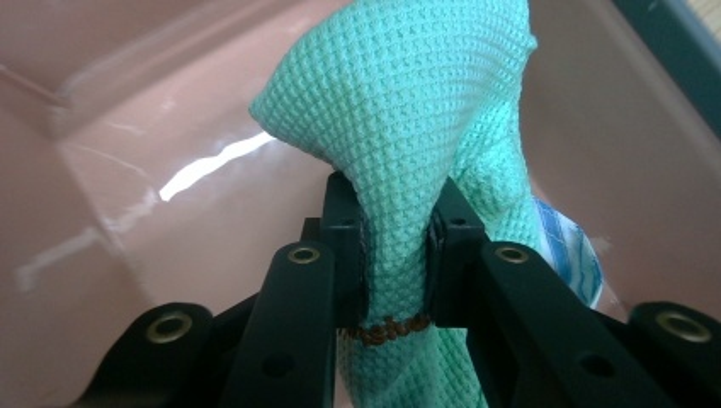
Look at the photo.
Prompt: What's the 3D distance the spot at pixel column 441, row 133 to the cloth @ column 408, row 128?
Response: About 0.8 centimeters, straight-line.

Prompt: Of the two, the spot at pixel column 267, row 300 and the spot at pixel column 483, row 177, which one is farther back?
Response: the spot at pixel column 483, row 177

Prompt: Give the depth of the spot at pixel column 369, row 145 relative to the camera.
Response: Its depth is about 8.3 centimeters.

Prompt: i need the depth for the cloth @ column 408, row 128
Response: The camera is 8.2 centimeters from the cloth @ column 408, row 128.

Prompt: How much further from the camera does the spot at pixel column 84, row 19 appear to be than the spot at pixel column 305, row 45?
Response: That's about 6.5 centimeters.

